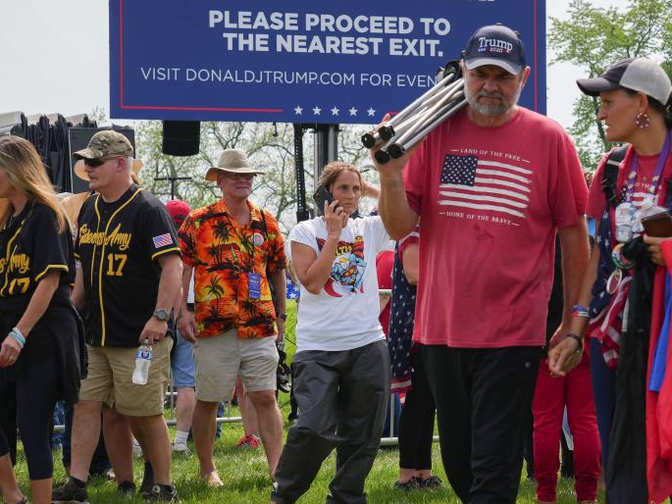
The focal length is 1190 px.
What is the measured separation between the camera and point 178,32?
481 inches

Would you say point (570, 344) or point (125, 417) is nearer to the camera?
point (570, 344)

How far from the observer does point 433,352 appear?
4.33 m

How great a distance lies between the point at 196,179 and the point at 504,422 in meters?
46.5

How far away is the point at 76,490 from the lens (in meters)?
6.90

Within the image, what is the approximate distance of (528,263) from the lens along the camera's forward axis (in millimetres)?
4222

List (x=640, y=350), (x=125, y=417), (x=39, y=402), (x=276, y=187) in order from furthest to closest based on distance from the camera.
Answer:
(x=276, y=187) > (x=125, y=417) > (x=39, y=402) > (x=640, y=350)

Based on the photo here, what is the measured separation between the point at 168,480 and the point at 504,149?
3559mm

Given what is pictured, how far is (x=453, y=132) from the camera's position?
4.32 meters

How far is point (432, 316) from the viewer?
431 centimetres

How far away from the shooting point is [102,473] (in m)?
8.25

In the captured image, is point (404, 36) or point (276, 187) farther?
point (276, 187)

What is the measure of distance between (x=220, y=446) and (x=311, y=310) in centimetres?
386

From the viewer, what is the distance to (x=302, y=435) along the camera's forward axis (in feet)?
19.5

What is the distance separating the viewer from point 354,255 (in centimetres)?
635

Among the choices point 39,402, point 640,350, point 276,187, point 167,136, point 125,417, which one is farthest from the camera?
point 276,187

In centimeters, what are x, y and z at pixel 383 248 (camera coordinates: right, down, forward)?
(27, -2, 669)

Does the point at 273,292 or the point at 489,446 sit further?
the point at 273,292

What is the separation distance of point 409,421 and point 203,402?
1326 mm

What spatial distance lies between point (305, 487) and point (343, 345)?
0.75m

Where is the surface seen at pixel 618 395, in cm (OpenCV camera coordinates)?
(93, 47, 388)

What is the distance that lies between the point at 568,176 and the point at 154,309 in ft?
10.5

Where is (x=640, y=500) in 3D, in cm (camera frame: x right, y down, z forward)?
(98, 80, 380)
